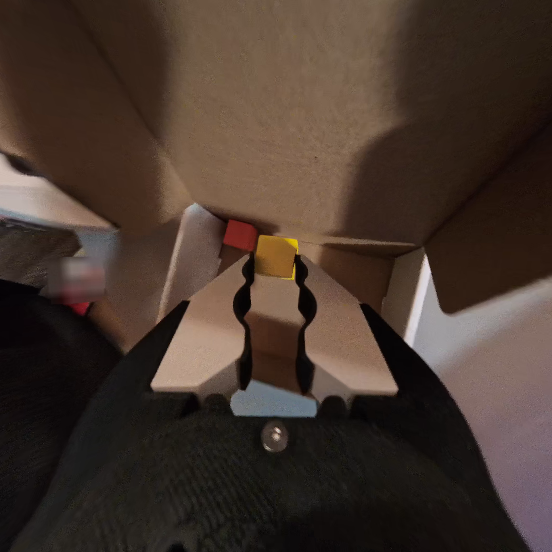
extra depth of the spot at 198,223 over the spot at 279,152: 7.3 centimeters
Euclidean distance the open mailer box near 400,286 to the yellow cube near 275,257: 8.6 centimeters
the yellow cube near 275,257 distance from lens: 13.9 centimeters
